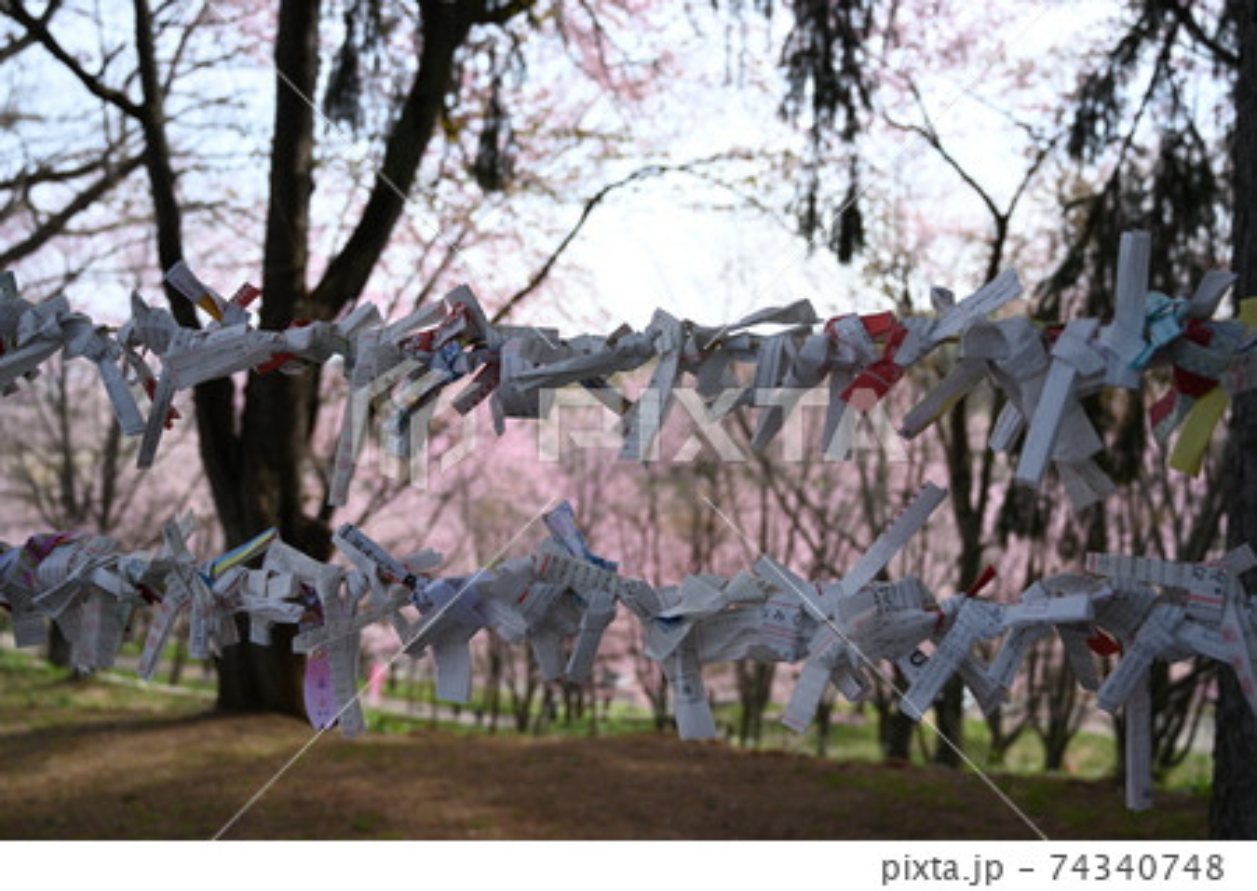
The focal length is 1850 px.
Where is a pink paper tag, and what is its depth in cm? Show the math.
Position in the image: (319, 691)
Opposite edges: (317, 654), (322, 727)
Size in the image = sqrt((322 - 317)^2 + (727 - 654)^2) = 73 px
Physical size: about 6.0 cm
Depth = focal length * physical size / size in the image = 1850 * 6.0 / 73 = 152.1 cm
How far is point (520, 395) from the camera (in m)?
1.48
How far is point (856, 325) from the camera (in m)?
1.43
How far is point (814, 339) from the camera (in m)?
1.43
